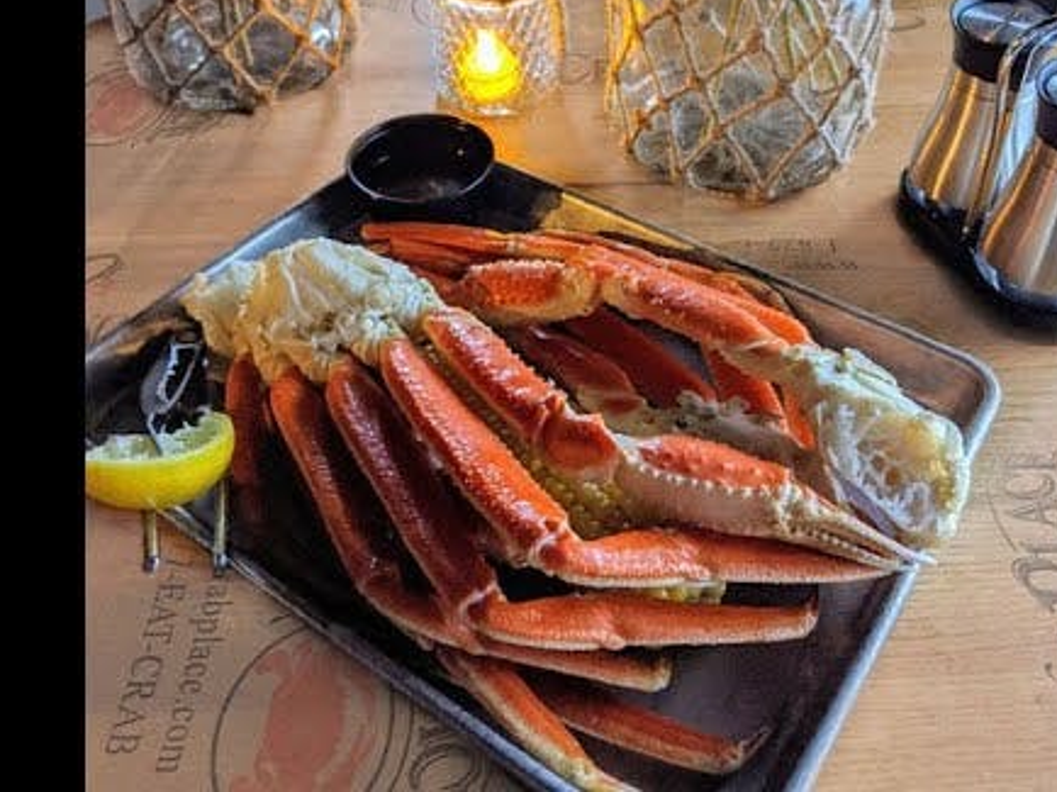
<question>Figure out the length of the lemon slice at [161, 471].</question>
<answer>about 6.1 centimetres</answer>
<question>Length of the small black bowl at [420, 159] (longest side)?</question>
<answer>about 7.1 centimetres</answer>
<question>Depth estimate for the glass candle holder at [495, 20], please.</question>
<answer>about 96.0 centimetres</answer>
